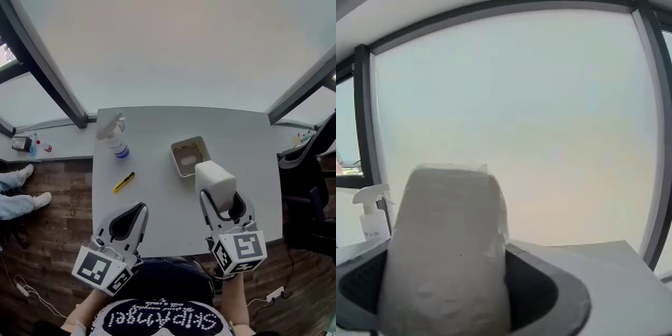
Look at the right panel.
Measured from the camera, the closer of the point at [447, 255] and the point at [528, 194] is the point at [447, 255].
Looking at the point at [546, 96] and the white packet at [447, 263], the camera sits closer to the white packet at [447, 263].
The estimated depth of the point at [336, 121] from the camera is 84.5 cm.
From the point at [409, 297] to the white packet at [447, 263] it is 2.9 cm.
